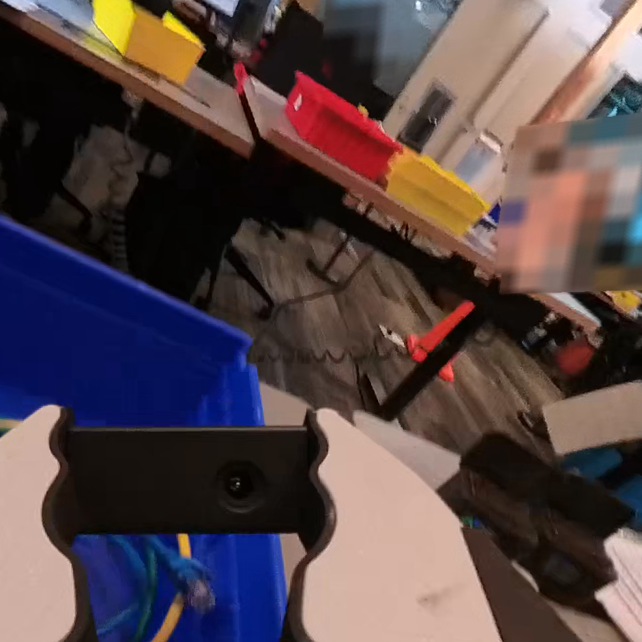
<question>Is distance camera to pixel (473,471) smaller than 200mm? True or false?</question>
<answer>false</answer>
<question>Estimate the distance from the camera to pixel (7,270).</question>
<answer>306mm</answer>
<question>i need the depth for pixel (24,150)</question>
<answer>1726mm</answer>
<question>What is the Euclidean distance between pixel (122,65) and pixel (473,471)?</question>
<answer>1317mm</answer>
<question>Quick one: depth of pixel (24,274)?</question>
<answer>310mm</answer>
